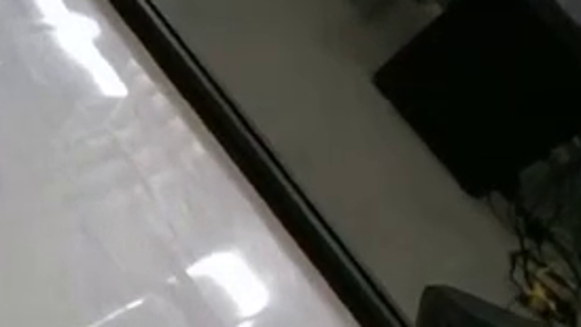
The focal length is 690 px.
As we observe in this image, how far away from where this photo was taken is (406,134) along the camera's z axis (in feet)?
8.764

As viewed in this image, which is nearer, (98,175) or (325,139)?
(98,175)

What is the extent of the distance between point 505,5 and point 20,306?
2.501m

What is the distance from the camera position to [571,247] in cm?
307.5

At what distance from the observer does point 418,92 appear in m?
2.779

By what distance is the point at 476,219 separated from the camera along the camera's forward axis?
263.3cm

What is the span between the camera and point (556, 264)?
2864mm

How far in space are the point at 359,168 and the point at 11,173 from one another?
1997 mm

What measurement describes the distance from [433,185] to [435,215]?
15.0 centimetres

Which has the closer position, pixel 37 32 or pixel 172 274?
pixel 172 274

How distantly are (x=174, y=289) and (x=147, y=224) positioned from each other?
42 mm

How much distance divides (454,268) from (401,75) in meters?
0.816

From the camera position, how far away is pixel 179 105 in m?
0.470

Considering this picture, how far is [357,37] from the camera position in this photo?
2.893 m

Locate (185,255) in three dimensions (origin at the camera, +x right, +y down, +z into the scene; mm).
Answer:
(-60, 53, 390)

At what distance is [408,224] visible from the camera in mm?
2301

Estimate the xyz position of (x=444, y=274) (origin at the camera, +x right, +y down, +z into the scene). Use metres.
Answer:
(0.459, 0.348, 2.263)

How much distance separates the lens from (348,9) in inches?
118.88

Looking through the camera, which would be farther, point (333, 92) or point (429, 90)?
point (429, 90)

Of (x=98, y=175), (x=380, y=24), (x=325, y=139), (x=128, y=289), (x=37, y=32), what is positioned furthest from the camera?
(x=380, y=24)

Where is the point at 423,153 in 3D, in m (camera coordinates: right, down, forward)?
(0.459, -0.029, 2.667)

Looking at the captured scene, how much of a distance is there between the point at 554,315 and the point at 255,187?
7.695ft

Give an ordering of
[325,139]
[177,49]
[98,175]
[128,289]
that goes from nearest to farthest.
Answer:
[128,289]
[98,175]
[177,49]
[325,139]
